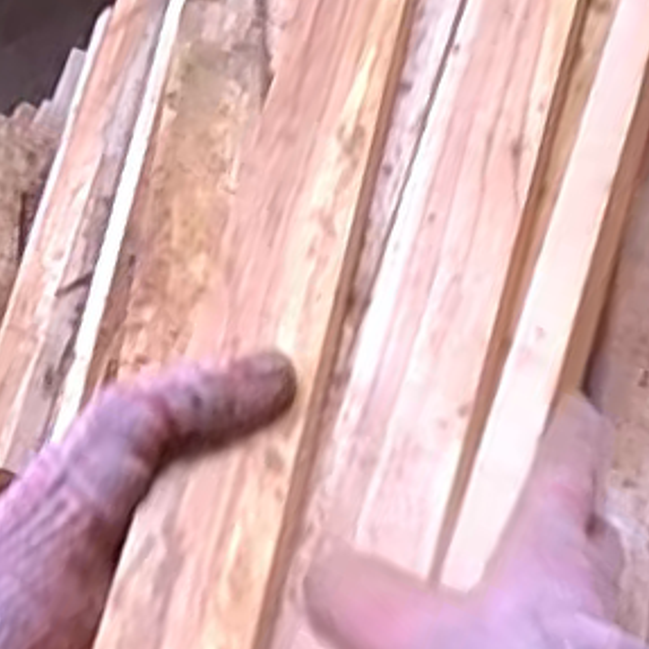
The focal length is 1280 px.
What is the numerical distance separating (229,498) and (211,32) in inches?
18.58

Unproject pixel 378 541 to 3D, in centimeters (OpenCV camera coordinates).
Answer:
(1.8, 7.4, 43.7)

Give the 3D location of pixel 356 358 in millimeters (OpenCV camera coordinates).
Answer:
(12, 13, 488)

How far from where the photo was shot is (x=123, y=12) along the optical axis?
0.908 metres

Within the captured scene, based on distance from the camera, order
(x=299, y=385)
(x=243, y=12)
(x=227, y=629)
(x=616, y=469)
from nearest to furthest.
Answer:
(x=227, y=629) < (x=299, y=385) < (x=616, y=469) < (x=243, y=12)

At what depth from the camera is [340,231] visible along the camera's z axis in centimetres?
50.5

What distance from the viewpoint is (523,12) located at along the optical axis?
1.972 ft

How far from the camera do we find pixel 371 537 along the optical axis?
0.439 m

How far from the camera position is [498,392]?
45.9 cm

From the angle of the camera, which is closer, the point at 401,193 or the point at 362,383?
the point at 362,383

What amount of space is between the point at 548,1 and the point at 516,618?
0.333 meters

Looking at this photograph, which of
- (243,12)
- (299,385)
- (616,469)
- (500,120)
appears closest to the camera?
(299,385)

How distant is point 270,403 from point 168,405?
1.41 inches

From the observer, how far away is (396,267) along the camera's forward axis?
51.3 centimetres

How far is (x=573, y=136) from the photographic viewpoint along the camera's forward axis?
53.4 centimetres

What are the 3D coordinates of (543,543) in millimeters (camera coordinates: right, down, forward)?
(67, 67, 398)

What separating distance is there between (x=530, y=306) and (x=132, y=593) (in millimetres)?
179

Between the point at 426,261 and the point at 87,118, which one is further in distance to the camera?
the point at 87,118

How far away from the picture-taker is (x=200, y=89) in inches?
30.11

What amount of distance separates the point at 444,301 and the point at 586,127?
0.100 metres

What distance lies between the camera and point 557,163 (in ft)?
1.730

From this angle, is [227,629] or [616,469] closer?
[227,629]

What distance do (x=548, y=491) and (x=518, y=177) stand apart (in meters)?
0.164
